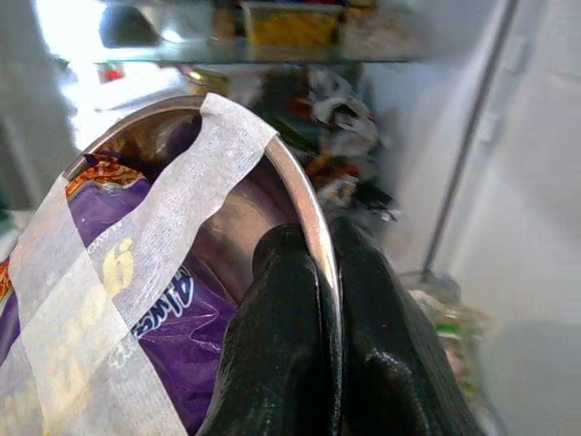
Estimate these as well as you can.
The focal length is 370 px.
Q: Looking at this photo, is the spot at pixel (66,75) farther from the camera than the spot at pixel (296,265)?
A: Yes.
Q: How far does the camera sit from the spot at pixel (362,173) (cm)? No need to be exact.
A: Approx. 64 centimetres.
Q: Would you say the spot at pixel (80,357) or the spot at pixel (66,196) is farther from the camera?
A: The spot at pixel (66,196).
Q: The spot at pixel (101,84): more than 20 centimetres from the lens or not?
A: Yes.
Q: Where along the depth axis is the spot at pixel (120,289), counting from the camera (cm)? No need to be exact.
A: Approx. 11 centimetres.
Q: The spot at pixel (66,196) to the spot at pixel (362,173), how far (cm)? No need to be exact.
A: Approx. 55 centimetres.
